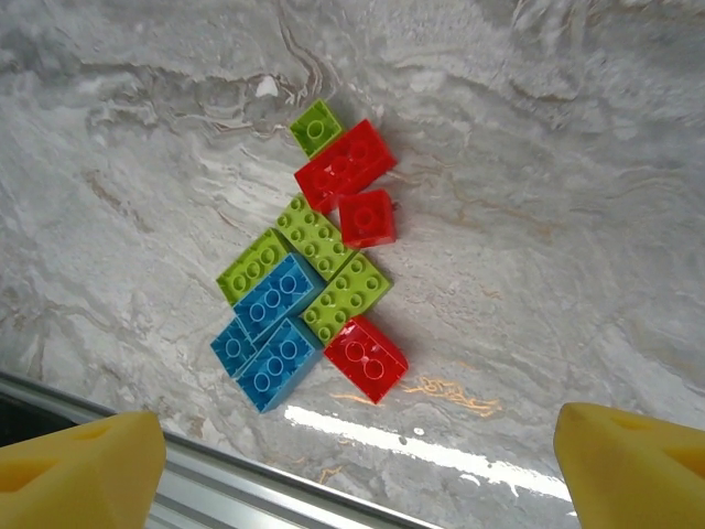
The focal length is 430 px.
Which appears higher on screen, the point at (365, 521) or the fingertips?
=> The fingertips.
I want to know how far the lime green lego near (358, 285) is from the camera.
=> 29.0 cm.
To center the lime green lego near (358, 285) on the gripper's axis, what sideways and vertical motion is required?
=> 0.3 cm to the right and 6.5 cm down.
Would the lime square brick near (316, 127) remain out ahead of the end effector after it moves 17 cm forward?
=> Yes.
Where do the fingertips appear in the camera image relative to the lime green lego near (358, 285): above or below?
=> Below.
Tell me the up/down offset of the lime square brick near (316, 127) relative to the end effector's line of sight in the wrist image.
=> 3.0 cm up.
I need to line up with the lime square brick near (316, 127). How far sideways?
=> 2.7 cm to the left.
